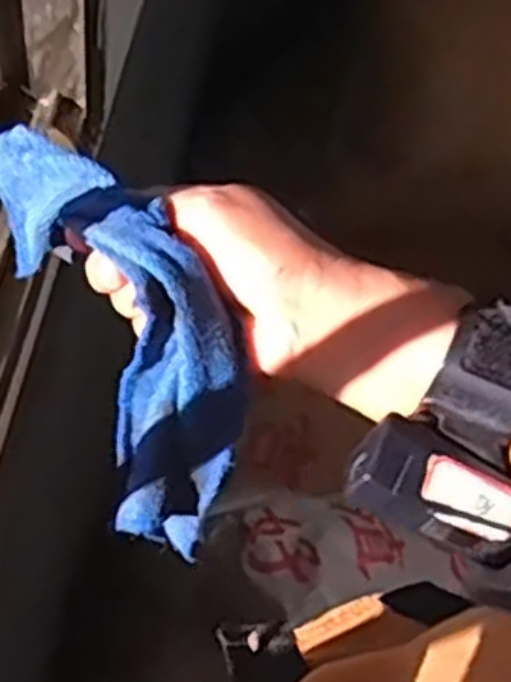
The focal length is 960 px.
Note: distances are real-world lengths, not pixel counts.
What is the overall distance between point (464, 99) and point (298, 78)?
0.730 ft

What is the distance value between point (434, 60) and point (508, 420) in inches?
38.15

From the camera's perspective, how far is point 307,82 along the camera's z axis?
4.356 ft

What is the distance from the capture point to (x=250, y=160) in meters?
1.391

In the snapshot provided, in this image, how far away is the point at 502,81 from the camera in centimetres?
121.9

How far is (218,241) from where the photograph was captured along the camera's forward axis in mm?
376

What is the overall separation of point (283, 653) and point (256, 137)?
106.6 cm

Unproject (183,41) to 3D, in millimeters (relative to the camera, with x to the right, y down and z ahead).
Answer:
(-100, -404, 1305)

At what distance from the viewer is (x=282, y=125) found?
1362 mm

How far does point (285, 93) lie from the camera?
134.3 cm

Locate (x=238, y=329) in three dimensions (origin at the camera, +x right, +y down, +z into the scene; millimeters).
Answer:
(-8, -4, 381)

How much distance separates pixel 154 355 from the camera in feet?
1.208

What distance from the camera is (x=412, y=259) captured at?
4.490 ft

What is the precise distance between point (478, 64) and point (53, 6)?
85.7cm

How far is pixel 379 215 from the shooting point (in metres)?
1.360

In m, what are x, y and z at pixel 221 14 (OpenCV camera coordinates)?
(-0.048, -0.434, 1.293)

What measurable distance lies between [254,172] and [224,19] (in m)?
0.216
